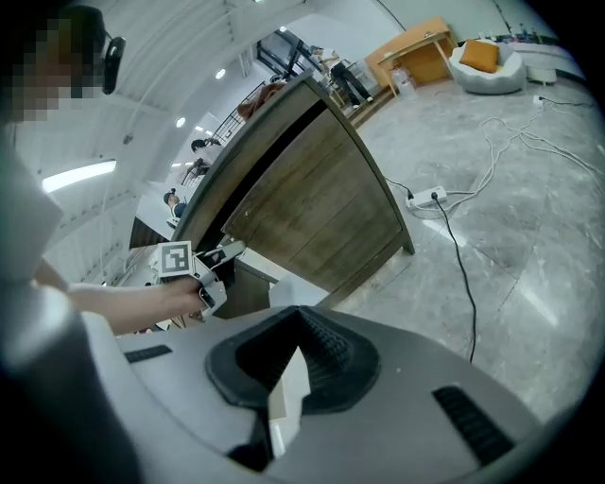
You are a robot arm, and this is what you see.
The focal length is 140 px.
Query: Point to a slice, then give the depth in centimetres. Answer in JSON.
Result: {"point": null, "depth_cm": null}
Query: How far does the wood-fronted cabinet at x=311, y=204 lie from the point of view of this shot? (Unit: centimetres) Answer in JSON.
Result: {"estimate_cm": 33.4}
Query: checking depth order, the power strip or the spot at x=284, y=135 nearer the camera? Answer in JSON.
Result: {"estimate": "spot at x=284, y=135"}
